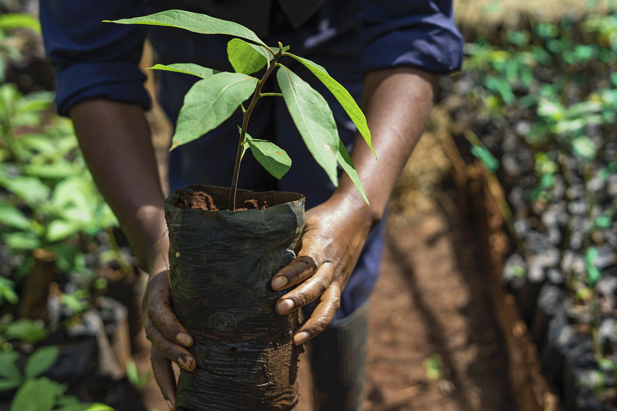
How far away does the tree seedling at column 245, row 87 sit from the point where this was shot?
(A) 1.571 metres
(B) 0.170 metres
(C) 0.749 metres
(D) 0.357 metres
C

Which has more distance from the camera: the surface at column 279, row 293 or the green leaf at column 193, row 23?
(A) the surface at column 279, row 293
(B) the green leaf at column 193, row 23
A

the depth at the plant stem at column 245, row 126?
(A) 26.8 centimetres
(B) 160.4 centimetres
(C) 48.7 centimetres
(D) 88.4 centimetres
D

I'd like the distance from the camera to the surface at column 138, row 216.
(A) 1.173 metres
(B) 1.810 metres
A

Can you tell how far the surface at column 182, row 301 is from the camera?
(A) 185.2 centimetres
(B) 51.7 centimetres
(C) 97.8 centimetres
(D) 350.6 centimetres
C

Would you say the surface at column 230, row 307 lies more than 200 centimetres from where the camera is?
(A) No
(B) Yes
A

